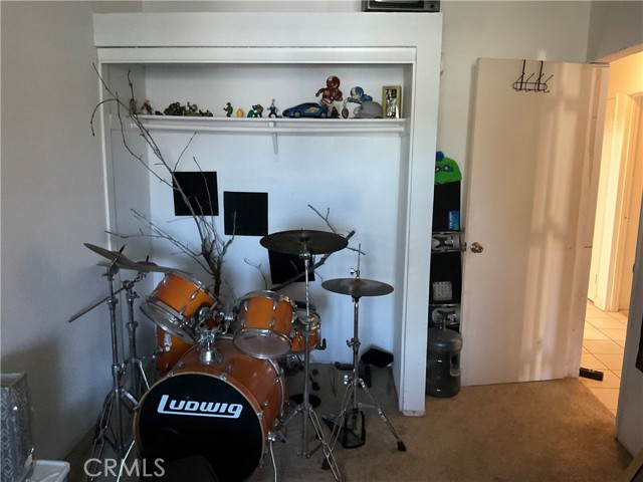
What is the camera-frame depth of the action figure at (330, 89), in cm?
337.3
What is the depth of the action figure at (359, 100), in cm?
335.8
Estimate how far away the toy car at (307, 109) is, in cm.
336.4
